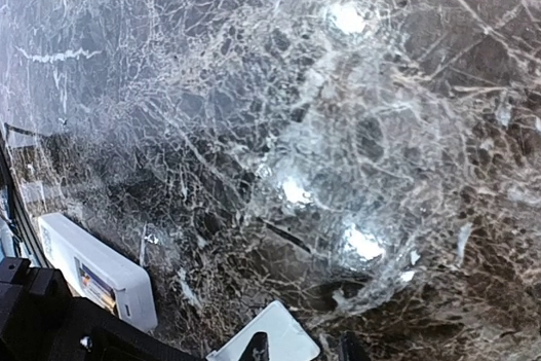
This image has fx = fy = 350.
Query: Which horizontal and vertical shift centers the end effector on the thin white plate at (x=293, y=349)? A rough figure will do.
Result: 0 cm to the left and 2 cm down
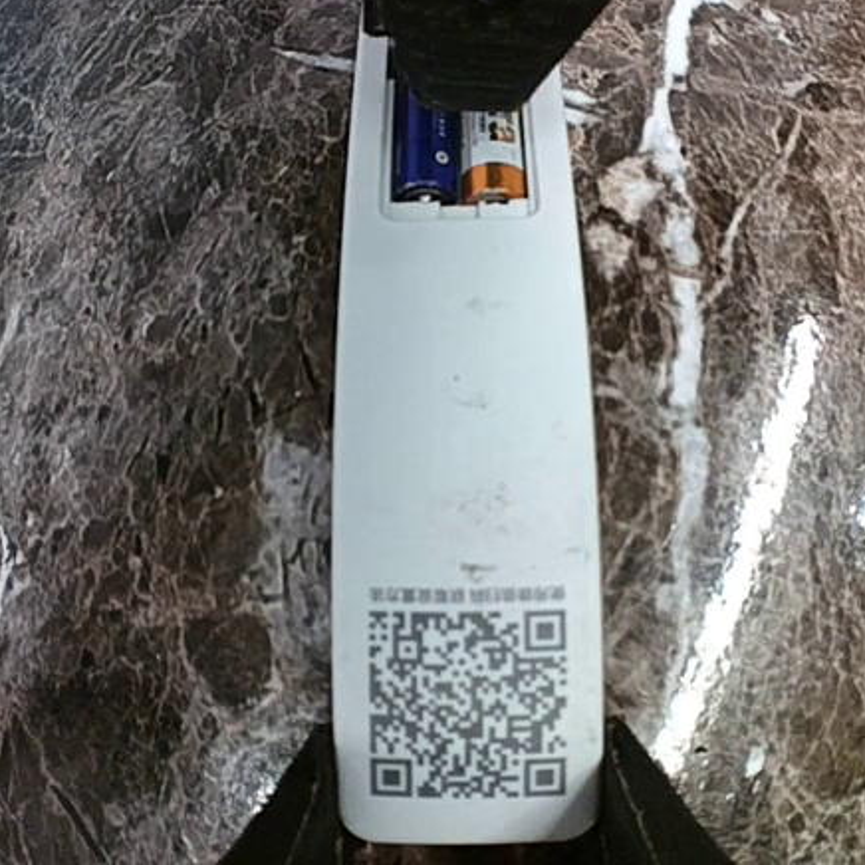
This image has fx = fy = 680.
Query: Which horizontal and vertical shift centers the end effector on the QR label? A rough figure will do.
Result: 0 cm to the left and 2 cm up
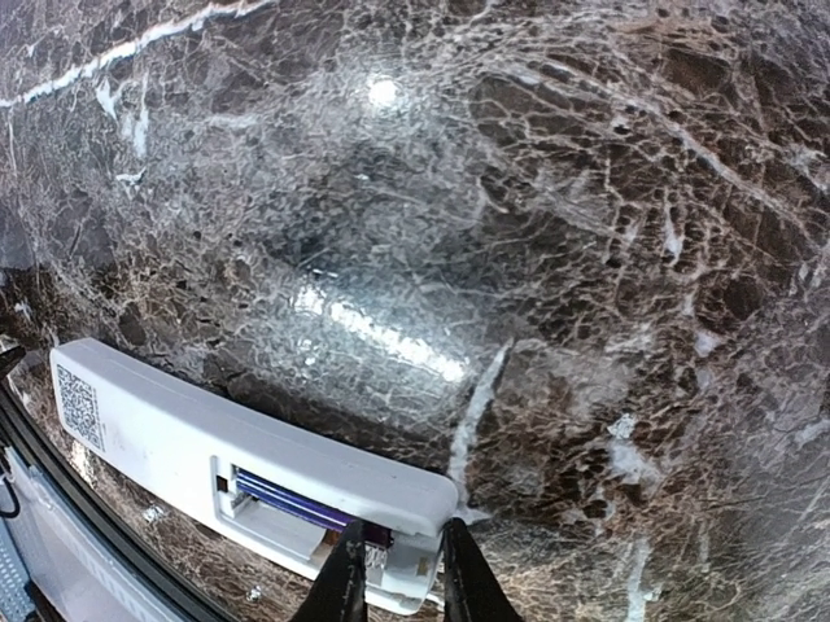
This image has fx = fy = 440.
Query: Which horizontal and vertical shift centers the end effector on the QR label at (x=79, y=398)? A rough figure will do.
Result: 11 cm to the left and 1 cm up
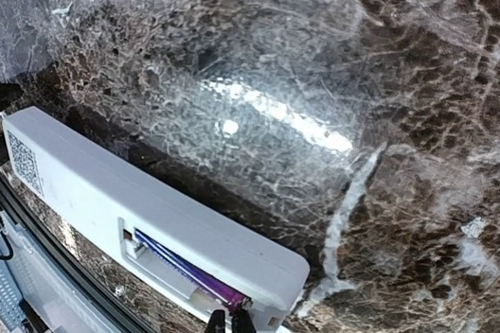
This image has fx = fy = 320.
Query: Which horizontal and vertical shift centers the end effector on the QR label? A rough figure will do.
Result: 9 cm to the left and 3 cm up
